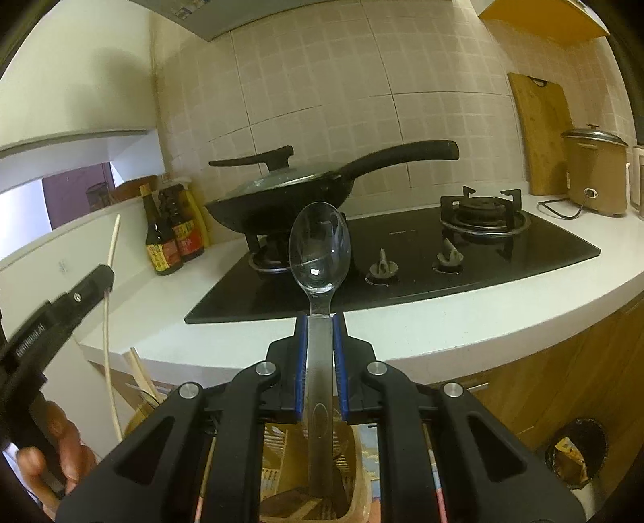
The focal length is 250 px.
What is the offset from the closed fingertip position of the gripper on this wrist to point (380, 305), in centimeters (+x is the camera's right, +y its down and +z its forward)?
(7.1, 1.8, 16.6)

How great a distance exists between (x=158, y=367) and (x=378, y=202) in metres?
0.713

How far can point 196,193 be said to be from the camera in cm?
79.4

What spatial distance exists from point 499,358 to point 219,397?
272 millimetres

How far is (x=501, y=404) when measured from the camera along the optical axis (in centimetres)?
26.9

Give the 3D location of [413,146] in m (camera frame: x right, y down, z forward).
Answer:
(0.111, -0.140, 0.262)

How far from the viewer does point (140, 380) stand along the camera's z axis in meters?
0.156

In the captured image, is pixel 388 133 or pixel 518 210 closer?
pixel 518 210

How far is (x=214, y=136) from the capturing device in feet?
2.316

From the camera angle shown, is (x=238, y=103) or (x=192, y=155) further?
(x=192, y=155)

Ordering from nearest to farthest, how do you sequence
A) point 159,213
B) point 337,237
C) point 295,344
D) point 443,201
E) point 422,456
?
point 422,456, point 295,344, point 337,237, point 443,201, point 159,213

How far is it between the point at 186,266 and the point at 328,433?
699 millimetres

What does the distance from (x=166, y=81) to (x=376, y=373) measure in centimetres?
109.7

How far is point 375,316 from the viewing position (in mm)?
278

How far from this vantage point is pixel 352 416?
0.066 m

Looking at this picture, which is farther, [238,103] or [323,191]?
[238,103]

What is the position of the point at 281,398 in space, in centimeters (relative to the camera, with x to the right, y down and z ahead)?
(-1.2, 4.3, 6.8)

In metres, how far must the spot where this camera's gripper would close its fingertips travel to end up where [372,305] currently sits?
0.179

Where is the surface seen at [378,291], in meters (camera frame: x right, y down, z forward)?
(0.075, 0.038, 0.315)

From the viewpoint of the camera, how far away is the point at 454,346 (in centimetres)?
20.2

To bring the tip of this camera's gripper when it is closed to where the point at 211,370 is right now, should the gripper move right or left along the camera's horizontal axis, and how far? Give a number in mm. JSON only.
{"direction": "left", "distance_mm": 129}

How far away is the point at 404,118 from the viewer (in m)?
0.629

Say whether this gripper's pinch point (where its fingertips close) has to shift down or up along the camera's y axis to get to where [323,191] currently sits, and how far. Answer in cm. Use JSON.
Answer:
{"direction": "up", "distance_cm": 14.7}

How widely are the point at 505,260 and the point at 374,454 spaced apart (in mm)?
325

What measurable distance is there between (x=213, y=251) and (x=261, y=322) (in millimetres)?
522

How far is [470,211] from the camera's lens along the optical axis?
1.451ft

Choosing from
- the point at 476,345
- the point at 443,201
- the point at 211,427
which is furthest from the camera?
the point at 443,201
